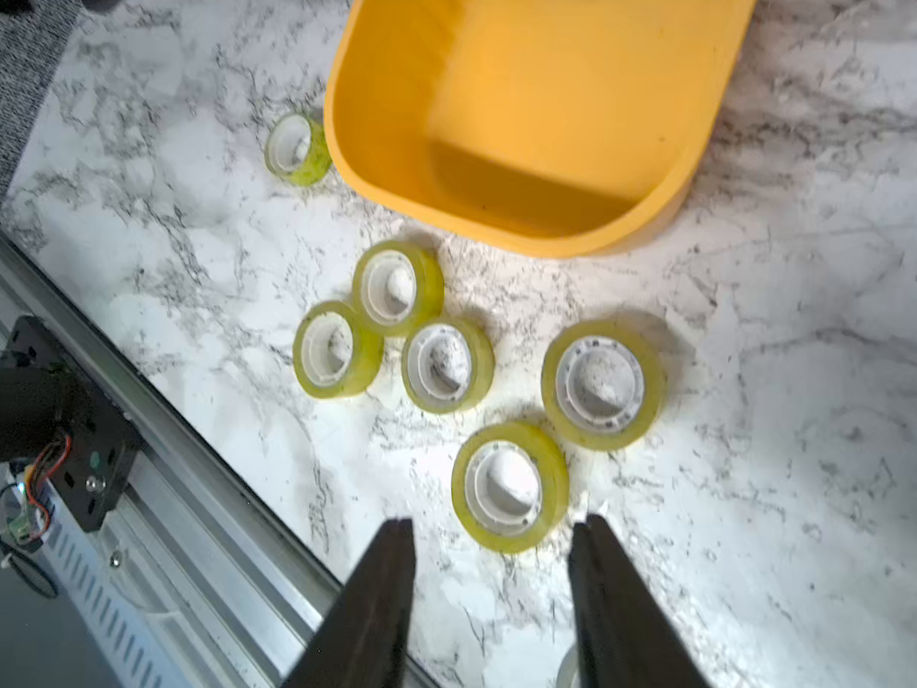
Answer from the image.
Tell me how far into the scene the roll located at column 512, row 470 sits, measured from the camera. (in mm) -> 228
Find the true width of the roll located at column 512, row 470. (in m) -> 0.051
